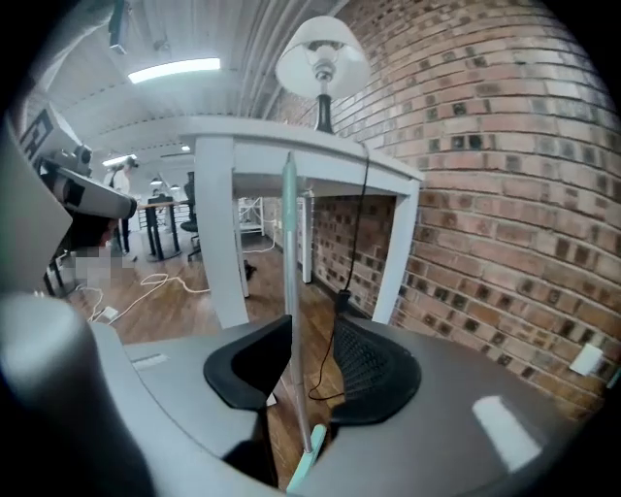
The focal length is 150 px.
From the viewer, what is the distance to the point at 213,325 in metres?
0.681

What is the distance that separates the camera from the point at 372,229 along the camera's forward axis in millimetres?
635

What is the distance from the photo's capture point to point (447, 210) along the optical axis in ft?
1.174

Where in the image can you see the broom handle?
[292,292]

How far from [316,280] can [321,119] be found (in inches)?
40.66

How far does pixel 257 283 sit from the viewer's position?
1.152 metres

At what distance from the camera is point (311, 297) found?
1.008m

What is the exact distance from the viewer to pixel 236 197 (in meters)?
0.785

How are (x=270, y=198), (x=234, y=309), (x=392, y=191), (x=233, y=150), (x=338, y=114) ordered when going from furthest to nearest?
1. (x=270, y=198)
2. (x=338, y=114)
3. (x=392, y=191)
4. (x=234, y=309)
5. (x=233, y=150)

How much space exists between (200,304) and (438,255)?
1.323 meters

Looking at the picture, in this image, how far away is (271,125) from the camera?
16.6cm

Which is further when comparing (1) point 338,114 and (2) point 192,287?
(2) point 192,287

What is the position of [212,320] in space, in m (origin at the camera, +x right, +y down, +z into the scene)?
(-0.593, 0.450, 0.712)

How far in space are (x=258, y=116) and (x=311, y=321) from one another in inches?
163.57

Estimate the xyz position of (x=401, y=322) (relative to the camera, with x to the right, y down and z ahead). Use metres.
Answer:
(0.382, 0.336, 0.532)

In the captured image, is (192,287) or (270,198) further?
(270,198)

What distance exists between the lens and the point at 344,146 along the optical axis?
0.738 feet

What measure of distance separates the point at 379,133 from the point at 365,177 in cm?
48.6
